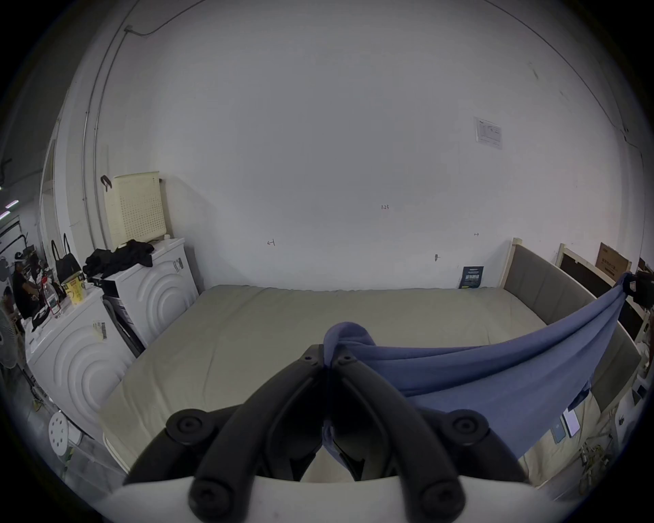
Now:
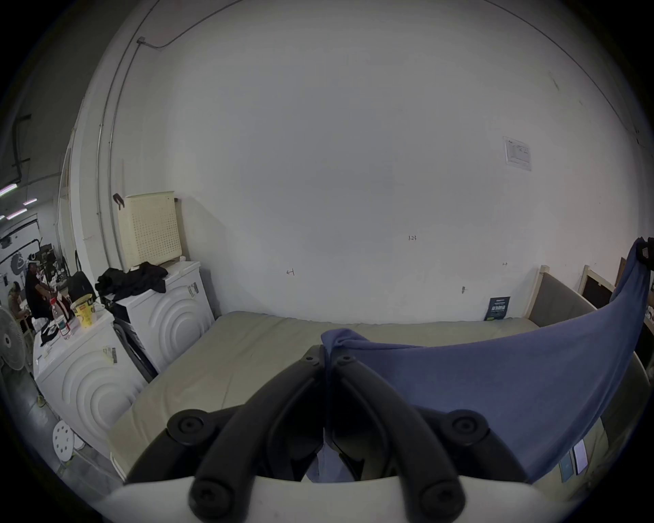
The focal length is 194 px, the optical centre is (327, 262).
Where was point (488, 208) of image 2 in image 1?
[458, 182]
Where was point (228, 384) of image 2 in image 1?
[214, 348]
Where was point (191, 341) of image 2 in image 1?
[177, 316]
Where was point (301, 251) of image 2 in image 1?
[280, 221]
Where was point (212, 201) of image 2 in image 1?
[196, 178]
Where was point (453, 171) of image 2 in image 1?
[424, 147]
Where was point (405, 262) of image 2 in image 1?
[379, 230]
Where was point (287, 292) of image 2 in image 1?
[268, 263]
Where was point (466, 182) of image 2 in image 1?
[436, 157]
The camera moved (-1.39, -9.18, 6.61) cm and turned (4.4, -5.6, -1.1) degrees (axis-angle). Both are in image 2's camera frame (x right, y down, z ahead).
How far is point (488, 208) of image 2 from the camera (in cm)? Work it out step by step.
Match in image 1: (458, 182)
Lens distortion: too large to triangulate
Depth ≈ 74.9 cm
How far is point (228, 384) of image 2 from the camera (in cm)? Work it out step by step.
Match in image 1: (214, 348)
Lens distortion: too large to triangulate
Depth ≈ 61.6 cm
